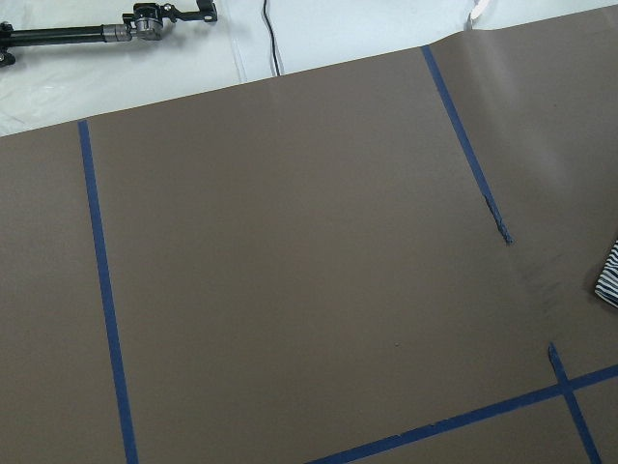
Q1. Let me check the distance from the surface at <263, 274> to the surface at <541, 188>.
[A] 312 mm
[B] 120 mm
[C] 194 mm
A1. A

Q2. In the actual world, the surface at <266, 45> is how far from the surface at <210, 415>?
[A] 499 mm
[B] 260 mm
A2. A

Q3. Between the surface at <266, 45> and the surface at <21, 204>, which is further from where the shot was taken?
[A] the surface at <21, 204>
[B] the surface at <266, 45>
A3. B

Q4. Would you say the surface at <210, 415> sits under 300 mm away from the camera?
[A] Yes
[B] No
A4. B

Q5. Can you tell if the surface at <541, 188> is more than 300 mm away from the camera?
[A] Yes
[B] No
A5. A

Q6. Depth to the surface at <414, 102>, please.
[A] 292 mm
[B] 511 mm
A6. B

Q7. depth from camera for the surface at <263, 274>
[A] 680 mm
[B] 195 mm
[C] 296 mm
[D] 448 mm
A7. D

